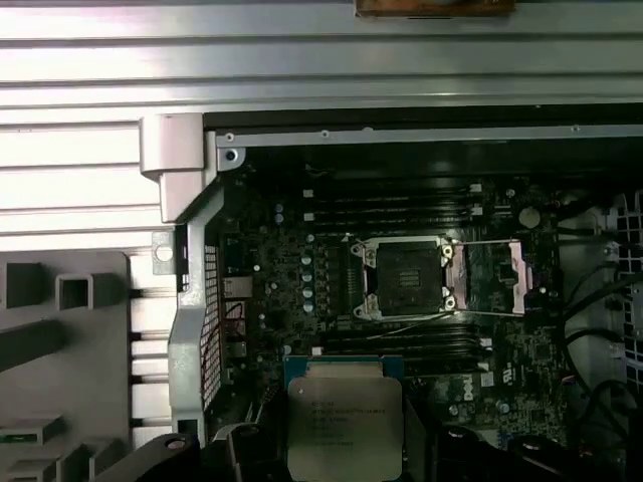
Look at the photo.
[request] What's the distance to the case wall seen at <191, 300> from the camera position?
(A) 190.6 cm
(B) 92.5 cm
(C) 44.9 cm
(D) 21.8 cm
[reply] (D)
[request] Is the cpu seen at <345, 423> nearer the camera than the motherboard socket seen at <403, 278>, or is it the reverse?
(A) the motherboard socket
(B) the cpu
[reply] (B)
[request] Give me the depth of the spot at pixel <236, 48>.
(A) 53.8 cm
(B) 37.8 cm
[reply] (B)
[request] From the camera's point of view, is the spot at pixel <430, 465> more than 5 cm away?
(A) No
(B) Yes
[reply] (B)
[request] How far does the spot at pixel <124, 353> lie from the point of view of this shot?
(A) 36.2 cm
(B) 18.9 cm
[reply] (A)
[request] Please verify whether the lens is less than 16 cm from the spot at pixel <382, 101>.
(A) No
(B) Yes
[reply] (A)
